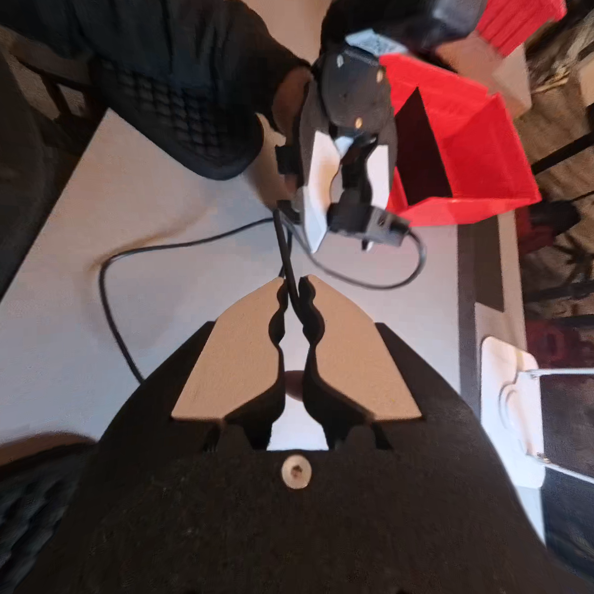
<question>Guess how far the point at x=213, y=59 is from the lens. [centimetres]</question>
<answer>24.3cm.</answer>
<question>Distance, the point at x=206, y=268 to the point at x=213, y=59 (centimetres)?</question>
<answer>20.3cm.</answer>
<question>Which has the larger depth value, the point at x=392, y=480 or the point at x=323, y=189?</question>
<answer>The point at x=323, y=189.</answer>
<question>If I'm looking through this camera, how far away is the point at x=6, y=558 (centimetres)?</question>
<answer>16.5cm.</answer>
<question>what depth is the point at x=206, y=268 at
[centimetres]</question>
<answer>27.8cm.</answer>
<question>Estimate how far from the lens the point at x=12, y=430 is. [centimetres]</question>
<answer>19.2cm.</answer>
